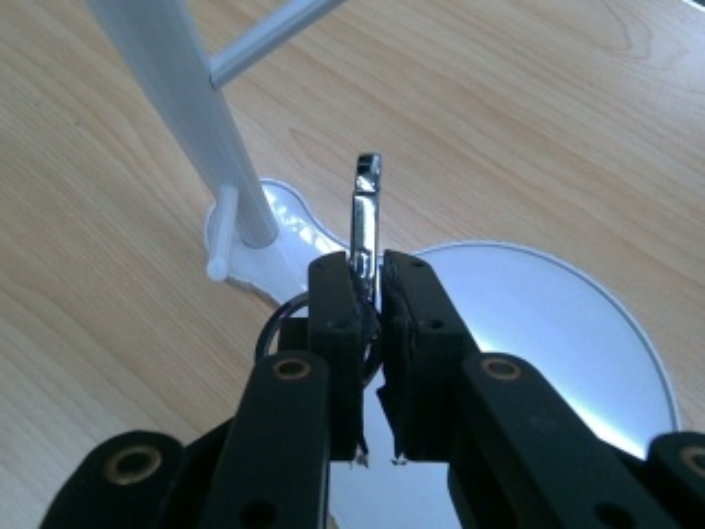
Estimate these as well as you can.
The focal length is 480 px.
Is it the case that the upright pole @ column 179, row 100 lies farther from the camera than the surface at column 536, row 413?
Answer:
Yes.
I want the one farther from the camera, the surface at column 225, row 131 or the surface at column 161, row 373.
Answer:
The surface at column 161, row 373 lies farther out.
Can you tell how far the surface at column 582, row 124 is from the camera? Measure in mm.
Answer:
Roughly 278 mm.
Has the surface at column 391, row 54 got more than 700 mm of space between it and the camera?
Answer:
No.
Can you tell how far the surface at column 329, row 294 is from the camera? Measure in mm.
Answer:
Estimated at 89 mm.
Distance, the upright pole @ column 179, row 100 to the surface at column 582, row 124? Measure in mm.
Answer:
About 234 mm.
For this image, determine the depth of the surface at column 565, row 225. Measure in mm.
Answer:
Maybe 263 mm.
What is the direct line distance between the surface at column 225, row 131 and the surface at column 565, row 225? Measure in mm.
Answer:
It's about 191 mm.
